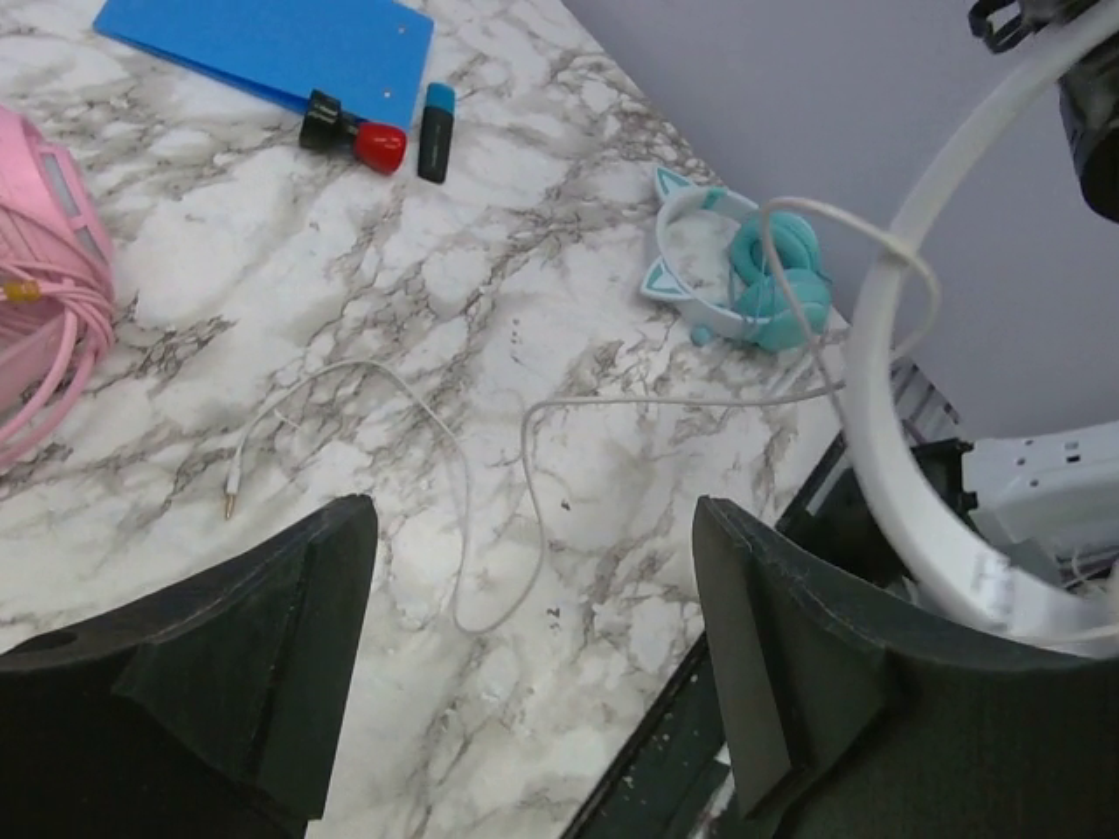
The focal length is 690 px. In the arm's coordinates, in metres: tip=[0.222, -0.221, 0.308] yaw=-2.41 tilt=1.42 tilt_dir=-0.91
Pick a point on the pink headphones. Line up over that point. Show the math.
Pink headphones: at (56, 249)
Where the gripper would land: (320, 701)
Gap right in the image ~ -0.174 m
Gap up in the image ~ 0.187 m
Image right, in the arm's axes = (cos(yaw), sin(yaw)) = (cos(-2.41), sin(-2.41)) = (-0.744, -0.668)
Image up, in the arm's axes = (-sin(yaw), cos(yaw)) = (0.668, -0.744)
Move = gap right * image right + gap up * image up = -0.174 * (-0.744, -0.668) + 0.187 * (0.668, -0.744) = (0.254, -0.023) m
Target = tip + move = (0.222, -0.221) + (0.254, -0.023) = (0.476, -0.244) m
Distance to move = sqrt(0.254**2 + (-0.023)**2) = 0.255 m
Lined up before moving (within 0.02 m)? 0.255 >= 0.02, so no
